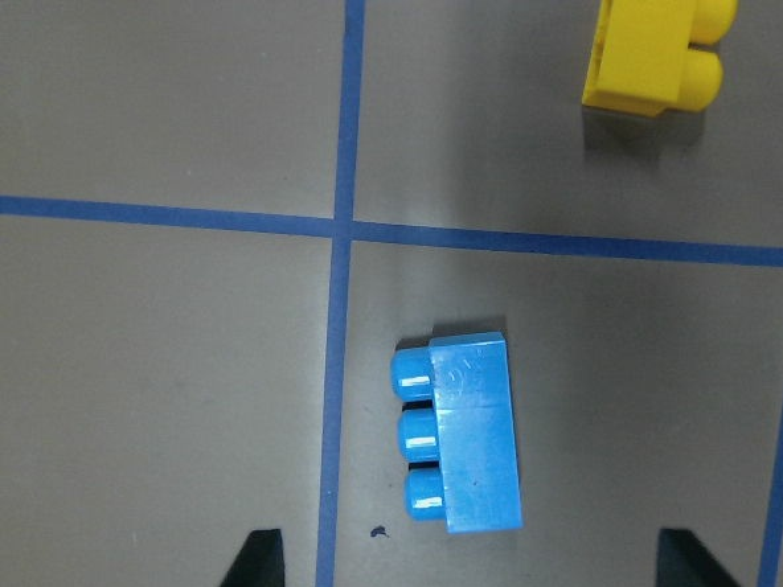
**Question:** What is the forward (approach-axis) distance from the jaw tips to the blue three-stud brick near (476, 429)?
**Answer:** The blue three-stud brick near (476, 429) is 13.6 cm ahead.

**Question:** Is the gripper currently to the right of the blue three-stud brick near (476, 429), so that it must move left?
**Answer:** No

